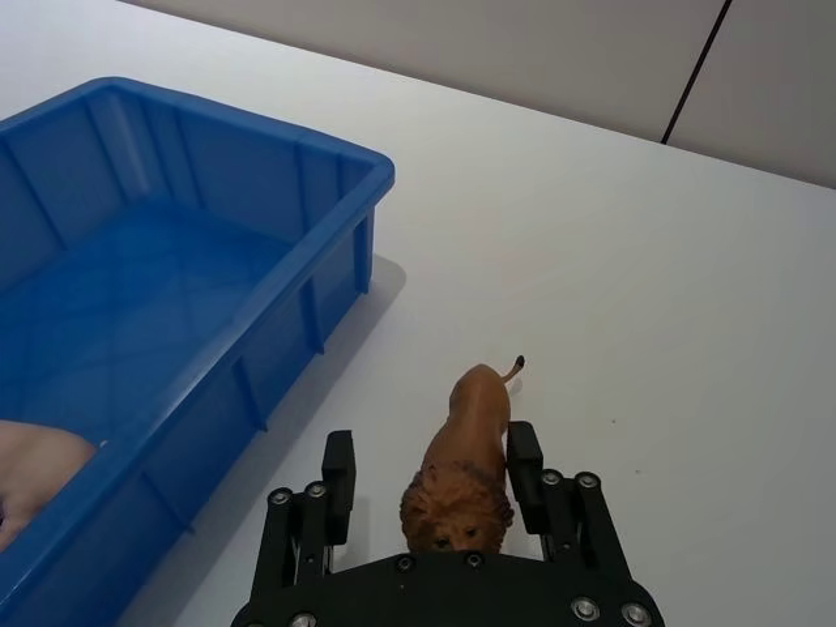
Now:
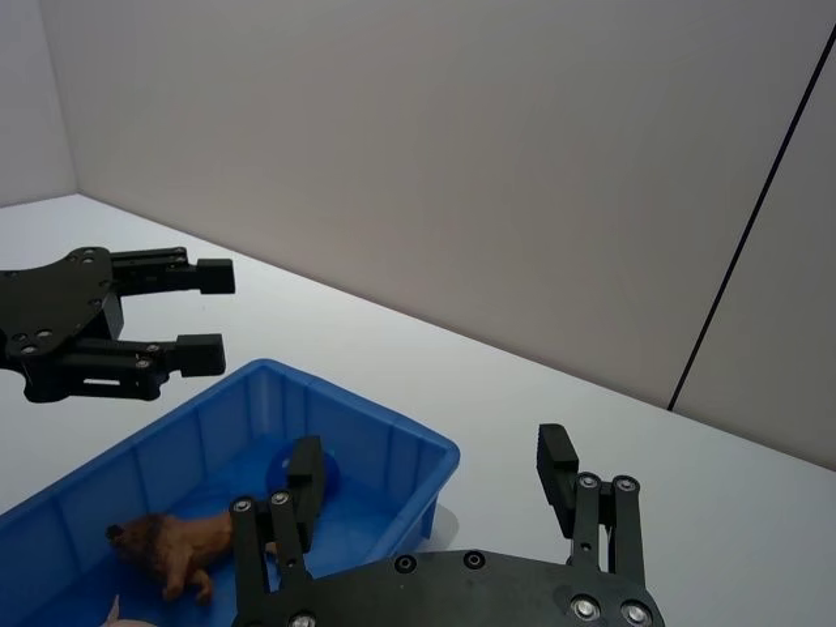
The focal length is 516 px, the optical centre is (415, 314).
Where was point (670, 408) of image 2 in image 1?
[664, 141]
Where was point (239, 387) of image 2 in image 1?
[77, 115]
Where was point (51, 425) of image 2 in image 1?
out of view
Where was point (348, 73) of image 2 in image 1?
out of view
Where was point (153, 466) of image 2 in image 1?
out of view
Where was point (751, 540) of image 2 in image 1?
[756, 267]
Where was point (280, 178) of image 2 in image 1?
out of view
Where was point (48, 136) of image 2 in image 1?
out of view
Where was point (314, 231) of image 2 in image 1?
out of view
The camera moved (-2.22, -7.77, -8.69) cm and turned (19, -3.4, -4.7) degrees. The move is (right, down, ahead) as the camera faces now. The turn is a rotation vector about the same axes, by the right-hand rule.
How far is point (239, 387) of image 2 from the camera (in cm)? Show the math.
Same point in image 1: (77, 115)
Lens distortion: small
Without the rotation = (77, 115) rotated by (-19, 3.4, 4.7) degrees = (150, 276)
Shift in y = 276 - 387 = -111 px
Pixels from centre = 276 - 314 = -38 px
Depth = (focal length * move down - pixels from centre * move ahead) / shift = (516 * (-7.77) - (-38) * (-8.69)) / (-111) = (-4009.32 - 330.22) / (-111) = -4339.54 / (-111) = 39.1 cm
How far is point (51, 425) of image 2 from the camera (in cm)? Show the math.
Same point in image 1: out of view, so can't triangulate
Depth by eye: about 41.1 cm
